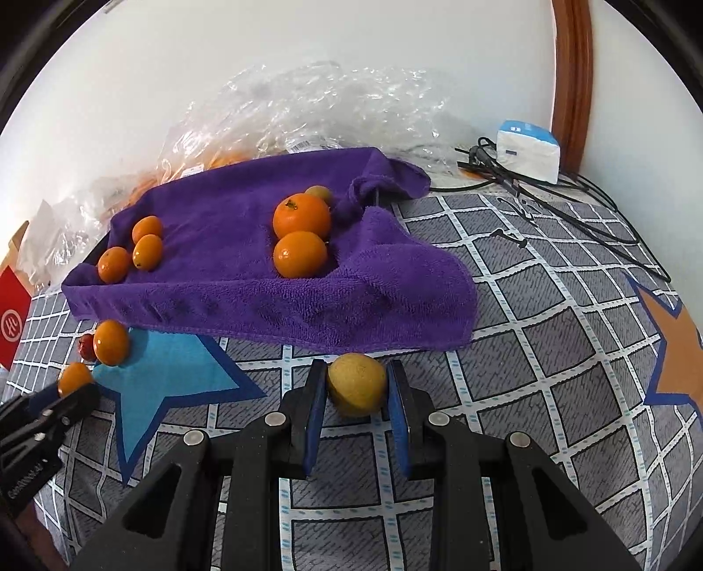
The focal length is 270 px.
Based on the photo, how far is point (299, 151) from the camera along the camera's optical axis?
0.924 ft

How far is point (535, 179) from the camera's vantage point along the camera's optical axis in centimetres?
27.0

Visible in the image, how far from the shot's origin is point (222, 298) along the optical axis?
13.0 cm

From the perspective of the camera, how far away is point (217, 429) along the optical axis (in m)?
0.113

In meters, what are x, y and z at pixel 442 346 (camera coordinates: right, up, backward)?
(0.043, -0.024, -0.130)

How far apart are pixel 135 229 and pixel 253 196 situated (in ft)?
0.466

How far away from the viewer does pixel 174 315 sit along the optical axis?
14.3 centimetres

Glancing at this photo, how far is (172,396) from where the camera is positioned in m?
0.125

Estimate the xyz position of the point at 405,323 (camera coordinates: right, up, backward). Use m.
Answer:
(0.023, -0.012, -0.127)

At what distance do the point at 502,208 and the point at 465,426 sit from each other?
0.705 feet

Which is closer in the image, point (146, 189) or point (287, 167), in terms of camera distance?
point (287, 167)

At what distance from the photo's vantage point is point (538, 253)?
0.168 m

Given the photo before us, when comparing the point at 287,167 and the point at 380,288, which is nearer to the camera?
the point at 380,288

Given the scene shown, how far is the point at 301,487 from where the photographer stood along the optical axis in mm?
92

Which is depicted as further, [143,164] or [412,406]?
[143,164]

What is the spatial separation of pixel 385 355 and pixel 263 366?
65 mm

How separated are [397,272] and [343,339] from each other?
43mm

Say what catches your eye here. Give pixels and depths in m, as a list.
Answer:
- yellow-brown fruit (357, 384): 0.099 m
